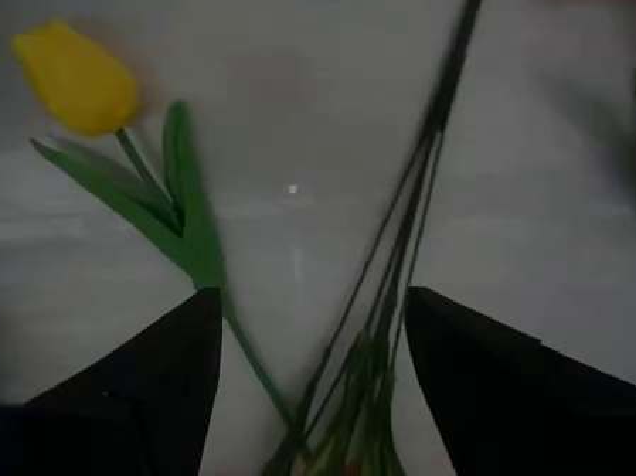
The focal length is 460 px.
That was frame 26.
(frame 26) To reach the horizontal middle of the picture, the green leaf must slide right.
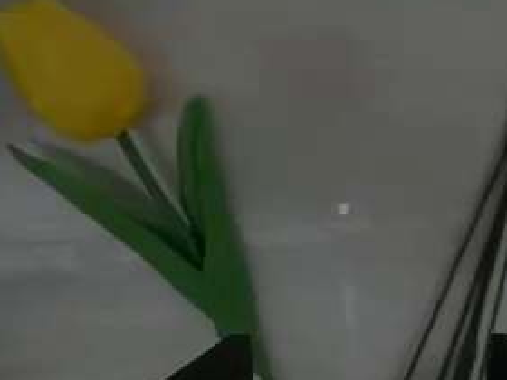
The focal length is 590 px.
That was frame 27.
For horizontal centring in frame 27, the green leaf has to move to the right.
